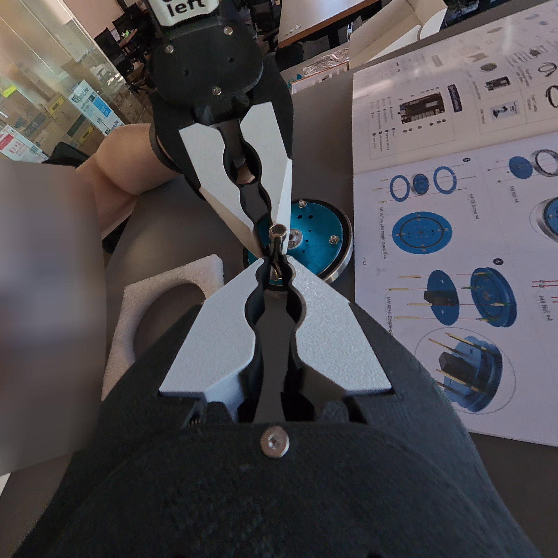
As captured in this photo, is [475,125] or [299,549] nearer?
[299,549]

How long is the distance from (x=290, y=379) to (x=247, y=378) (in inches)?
4.11

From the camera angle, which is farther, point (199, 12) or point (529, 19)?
point (529, 19)

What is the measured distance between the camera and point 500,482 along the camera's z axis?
0.110m

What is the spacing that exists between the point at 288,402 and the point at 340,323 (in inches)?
3.95

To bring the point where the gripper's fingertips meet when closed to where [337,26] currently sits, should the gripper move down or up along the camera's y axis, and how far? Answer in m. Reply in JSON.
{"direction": "up", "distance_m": 1.724}

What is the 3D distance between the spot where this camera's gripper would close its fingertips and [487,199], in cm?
16.4

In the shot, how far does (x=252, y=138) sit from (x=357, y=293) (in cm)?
13.0

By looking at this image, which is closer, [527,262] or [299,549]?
[299,549]

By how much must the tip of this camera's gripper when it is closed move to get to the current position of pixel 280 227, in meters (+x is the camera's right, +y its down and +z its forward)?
(0.002, -0.017, -0.016)

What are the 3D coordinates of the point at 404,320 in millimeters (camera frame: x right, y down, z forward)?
(84, 28, 157)

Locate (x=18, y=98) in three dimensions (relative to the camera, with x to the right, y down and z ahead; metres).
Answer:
(-2.151, -1.486, 1.933)

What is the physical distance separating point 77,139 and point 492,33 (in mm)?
3264

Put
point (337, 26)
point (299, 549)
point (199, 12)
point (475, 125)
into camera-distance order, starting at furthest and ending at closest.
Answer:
1. point (337, 26)
2. point (475, 125)
3. point (199, 12)
4. point (299, 549)

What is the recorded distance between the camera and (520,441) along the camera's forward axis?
11.3 cm

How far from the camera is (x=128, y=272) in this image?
11.70 inches

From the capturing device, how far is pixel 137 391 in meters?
0.064

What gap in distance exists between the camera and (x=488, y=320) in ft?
0.460

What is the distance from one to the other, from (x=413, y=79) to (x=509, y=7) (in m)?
0.153

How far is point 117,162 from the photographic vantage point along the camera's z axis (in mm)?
337

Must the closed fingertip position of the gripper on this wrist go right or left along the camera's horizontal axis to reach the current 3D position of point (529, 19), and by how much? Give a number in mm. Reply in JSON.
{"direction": "right", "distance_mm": 259}

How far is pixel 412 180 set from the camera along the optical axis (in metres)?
0.204

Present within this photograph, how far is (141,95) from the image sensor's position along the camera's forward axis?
4.982 metres

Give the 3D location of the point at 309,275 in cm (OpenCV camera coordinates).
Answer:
(1.5, -0.2, 11.4)

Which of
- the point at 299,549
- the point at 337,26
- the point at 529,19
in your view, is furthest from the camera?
the point at 337,26

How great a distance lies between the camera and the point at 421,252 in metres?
0.174

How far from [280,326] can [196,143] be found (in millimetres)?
141
